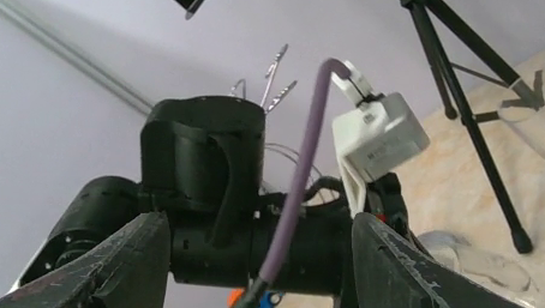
distance from camera to the spot at pixel <394, 267> - 0.102 meters
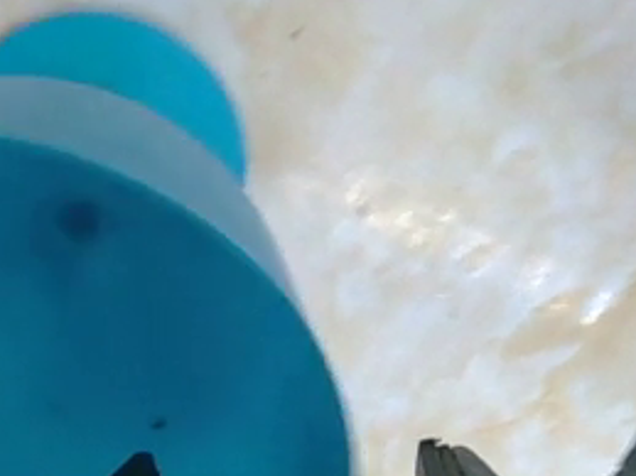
distance from camera to the spot at pixel <632, 266> - 0.294 meters
